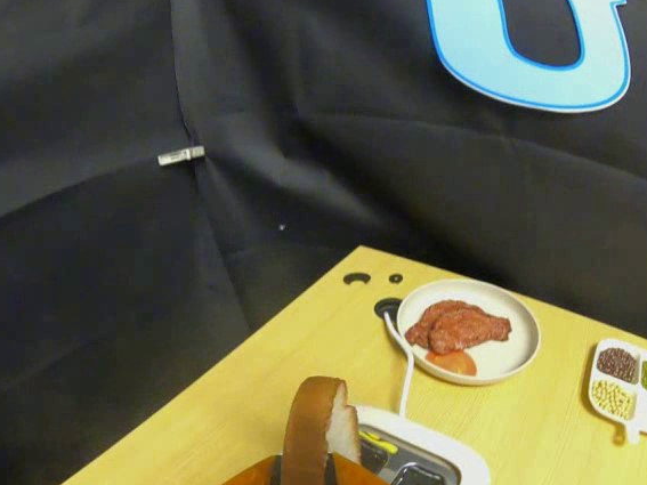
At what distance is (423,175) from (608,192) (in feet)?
1.020

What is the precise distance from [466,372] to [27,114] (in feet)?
2.640

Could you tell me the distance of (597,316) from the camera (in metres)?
0.510

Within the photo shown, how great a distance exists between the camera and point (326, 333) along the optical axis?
1.671 ft

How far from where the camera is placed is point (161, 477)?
0.993 feet

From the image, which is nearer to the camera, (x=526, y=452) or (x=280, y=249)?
(x=526, y=452)

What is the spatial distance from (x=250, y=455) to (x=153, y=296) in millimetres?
489

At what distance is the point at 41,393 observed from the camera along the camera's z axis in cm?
51.2

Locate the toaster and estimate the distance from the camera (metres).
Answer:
(447, 477), 0.156 metres

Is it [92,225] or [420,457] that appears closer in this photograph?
[420,457]

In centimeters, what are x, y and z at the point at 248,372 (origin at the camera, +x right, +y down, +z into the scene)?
(-9.9, 19.2, 45.2)

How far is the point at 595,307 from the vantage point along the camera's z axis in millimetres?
510

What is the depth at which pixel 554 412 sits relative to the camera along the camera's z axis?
0.333m

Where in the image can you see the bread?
[316, 431]

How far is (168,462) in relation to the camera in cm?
32.3

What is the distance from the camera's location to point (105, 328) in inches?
24.73

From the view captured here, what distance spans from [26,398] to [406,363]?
0.693m

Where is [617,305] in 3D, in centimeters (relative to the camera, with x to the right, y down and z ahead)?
(49.7, 8.9, 47.9)

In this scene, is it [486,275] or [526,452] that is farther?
[486,275]
